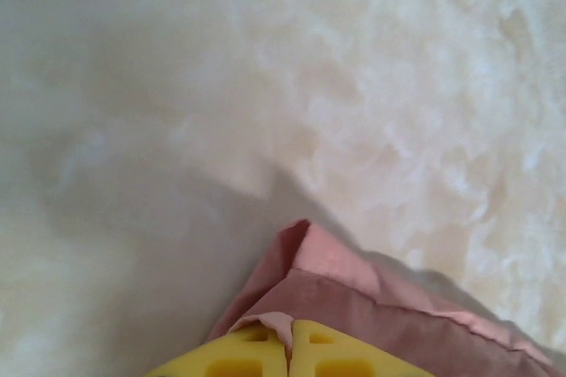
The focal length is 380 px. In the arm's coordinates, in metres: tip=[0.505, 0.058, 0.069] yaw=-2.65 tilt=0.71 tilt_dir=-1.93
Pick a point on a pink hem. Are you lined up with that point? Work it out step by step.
Pink hem: at (279, 324)
Going straight down, the gripper lands at: (211, 294)
Error right in the image: about -0.007 m (as if seen from straight overhead; perspective puts the point's pixel right of the landing spot)
Error up in the image: about 0.006 m (as if seen from straight overhead; perspective puts the point's pixel below the landing spot)
Image right, in the arm's axes = (cos(yaw), sin(yaw)) = (cos(-2.65), sin(-2.65)) = (-0.882, -0.472)
Image up, in the arm's axes = (-sin(yaw), cos(yaw)) = (0.472, -0.882)
Move = error right * image right + error up * image up = -0.007 * (-0.882, -0.472) + 0.006 * (0.472, -0.882) = (0.009, -0.002) m
Target = tip + move = (0.505, 0.058) + (0.009, -0.002) = (0.514, 0.056) m
Length of the move = sqrt(0.009^2 + (-0.002)^2) = 0.009 m
Lined up (within 0.02 m)? 0.009 < 0.02, so yes
